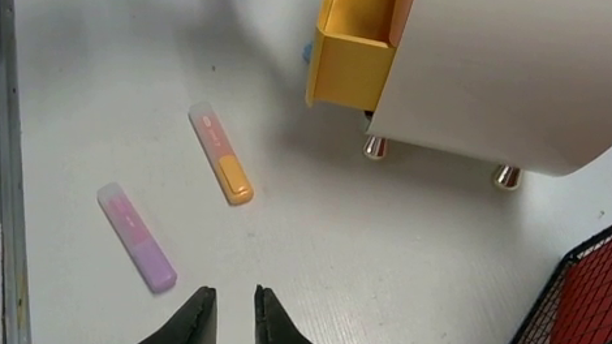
Ignoring sideways offset, the orange-capped highlighter is ahead of the fingertips along the gripper's axis by 28 centimetres.
Relative to the end effector, the orange-capped highlighter falls on the left.
